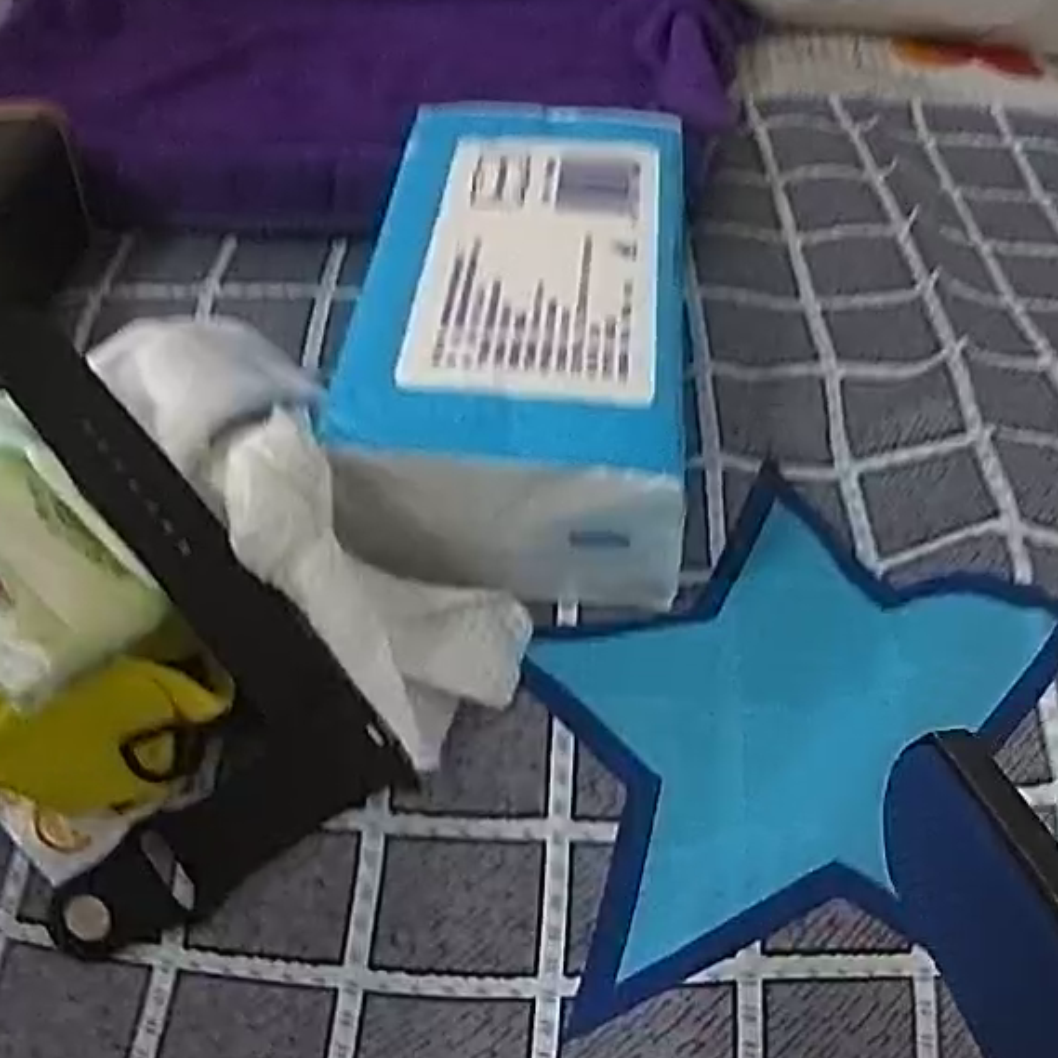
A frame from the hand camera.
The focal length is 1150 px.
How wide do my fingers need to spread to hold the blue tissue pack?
8.7 cm
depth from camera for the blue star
26.5 cm
